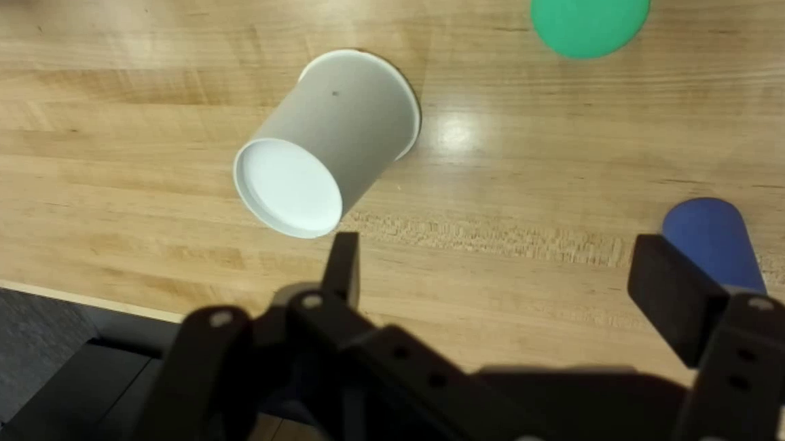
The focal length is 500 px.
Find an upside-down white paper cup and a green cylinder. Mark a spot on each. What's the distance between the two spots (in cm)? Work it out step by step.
Upside-down white paper cup: at (322, 135), depth ≈ 22.8 cm
Green cylinder: at (591, 4), depth ≈ 16.1 cm
Gap across the image ≈ 10.4 cm
Depth gap = 22.8 − 16.1 = 6.7 cm
Distance = √(gap across the image² + depth gap²) = √(10.4² + 6.7²) = 12.4 cm
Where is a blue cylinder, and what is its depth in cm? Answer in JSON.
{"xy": [711, 241], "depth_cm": 23.5}
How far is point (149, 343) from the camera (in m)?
2.614
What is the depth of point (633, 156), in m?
0.264
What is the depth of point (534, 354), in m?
0.370
